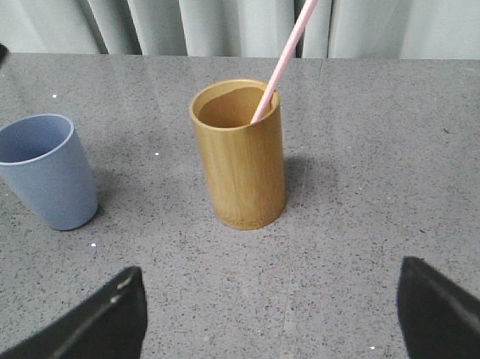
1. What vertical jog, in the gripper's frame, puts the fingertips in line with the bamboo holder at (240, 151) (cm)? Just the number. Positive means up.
-2.9
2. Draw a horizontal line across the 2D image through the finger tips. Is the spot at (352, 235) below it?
no
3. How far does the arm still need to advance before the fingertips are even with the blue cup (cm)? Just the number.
25.1
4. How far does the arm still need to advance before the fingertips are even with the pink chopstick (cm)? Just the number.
26.6
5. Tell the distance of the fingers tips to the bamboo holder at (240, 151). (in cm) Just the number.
23.9
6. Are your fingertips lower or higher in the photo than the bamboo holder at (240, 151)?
lower
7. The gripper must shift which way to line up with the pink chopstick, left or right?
right
